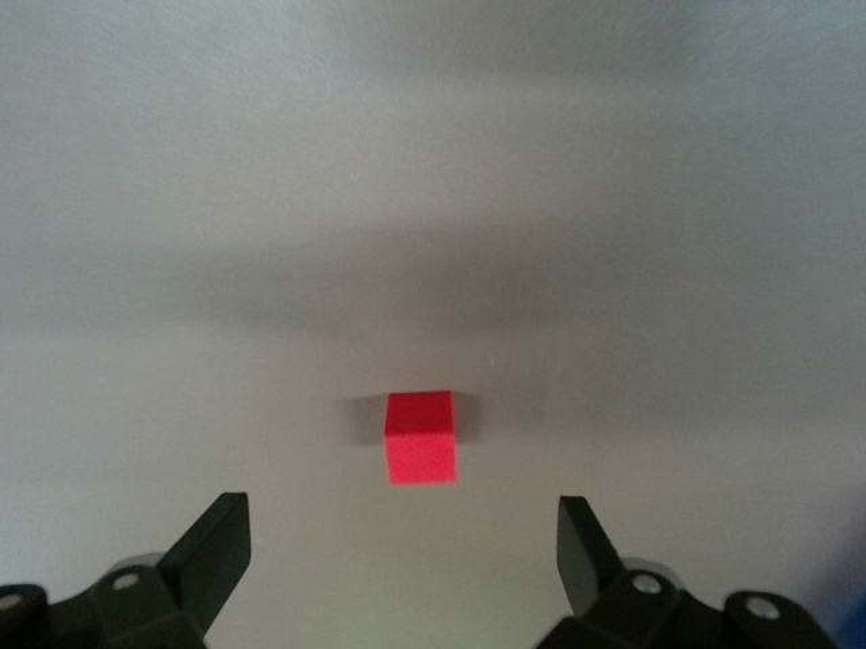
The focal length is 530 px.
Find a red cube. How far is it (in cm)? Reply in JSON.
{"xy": [420, 418], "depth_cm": 26.7}
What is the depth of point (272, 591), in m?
0.377
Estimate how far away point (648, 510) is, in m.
0.332
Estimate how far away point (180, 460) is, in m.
0.312
